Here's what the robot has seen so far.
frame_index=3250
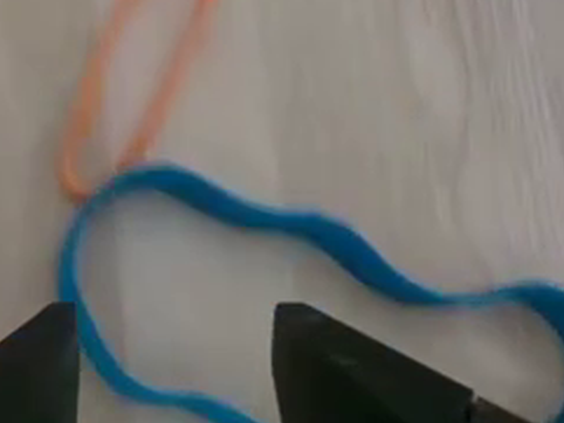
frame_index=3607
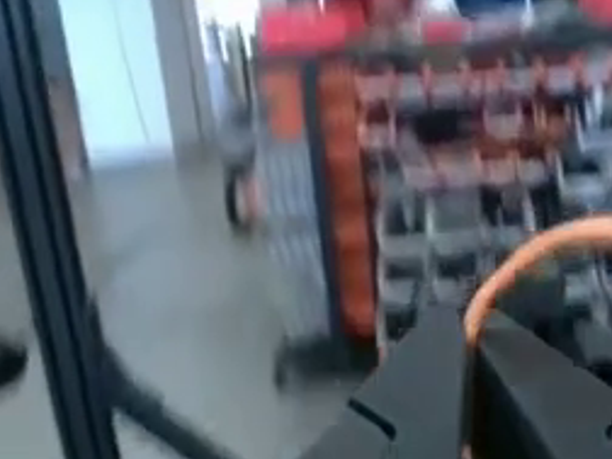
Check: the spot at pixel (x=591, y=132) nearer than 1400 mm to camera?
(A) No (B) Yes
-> A
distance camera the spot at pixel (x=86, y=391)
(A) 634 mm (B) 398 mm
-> A
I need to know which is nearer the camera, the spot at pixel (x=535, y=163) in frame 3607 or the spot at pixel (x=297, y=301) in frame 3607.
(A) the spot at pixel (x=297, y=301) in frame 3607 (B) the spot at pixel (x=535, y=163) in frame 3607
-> B
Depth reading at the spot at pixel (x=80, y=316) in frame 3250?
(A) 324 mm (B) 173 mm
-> B
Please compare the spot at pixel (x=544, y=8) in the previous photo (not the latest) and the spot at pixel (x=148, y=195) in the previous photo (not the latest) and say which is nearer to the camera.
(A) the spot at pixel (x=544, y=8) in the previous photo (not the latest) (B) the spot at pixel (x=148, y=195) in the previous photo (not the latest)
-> B
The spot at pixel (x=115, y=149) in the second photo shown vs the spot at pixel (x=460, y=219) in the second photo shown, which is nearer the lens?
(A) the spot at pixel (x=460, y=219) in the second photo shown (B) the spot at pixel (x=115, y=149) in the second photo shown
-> A
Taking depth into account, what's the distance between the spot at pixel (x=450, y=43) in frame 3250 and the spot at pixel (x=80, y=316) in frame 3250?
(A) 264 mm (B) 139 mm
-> B
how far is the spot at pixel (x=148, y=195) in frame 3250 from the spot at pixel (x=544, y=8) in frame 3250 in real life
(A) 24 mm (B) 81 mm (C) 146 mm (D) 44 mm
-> C
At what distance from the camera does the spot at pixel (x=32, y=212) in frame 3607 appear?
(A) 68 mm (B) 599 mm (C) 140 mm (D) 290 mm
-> B
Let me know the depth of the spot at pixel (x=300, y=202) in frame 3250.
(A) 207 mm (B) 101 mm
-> A
